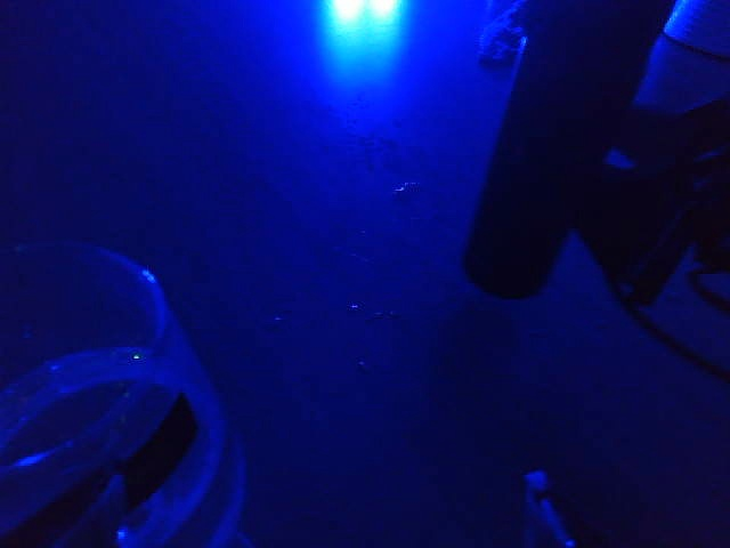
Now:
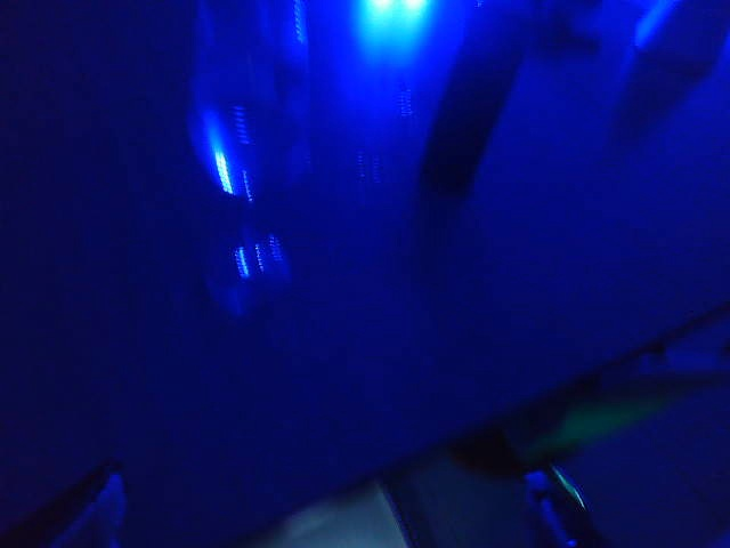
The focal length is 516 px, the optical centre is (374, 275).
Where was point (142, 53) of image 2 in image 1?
[31, 180]
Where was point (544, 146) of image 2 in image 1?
hidden
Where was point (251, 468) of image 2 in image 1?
out of view
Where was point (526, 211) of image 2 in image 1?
[599, 341]
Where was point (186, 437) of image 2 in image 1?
out of view
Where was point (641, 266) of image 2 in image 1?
out of view
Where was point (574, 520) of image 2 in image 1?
on the gripper
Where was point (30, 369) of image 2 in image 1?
out of view
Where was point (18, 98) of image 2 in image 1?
out of view
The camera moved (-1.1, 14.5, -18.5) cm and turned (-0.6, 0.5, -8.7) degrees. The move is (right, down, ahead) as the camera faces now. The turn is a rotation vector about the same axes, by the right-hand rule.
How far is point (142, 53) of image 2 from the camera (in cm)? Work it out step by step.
Match in image 1: (31, 180)
Lens distortion: small
With the camera's turn undone = (31, 180) rotated by (0.6, -0.5, 8.7) degrees = (43, 122)
Parallax in x = 43 - 142 = -99 px
Pixels from centre = 43 - 374 = -331 px
Depth = (focal length × move right - pixels from centre × move ahead) / parallax = (516 × (-1.1) - (-331) × (-18.5)) / (-99) = (-567.6 - 6123.5) / (-99) = -6691.1 / (-99) = 67.6 cm
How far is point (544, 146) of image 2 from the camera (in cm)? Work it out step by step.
Match in image 1: hidden, so can't triangulate
Estimated depth ≈ 69.2 cm
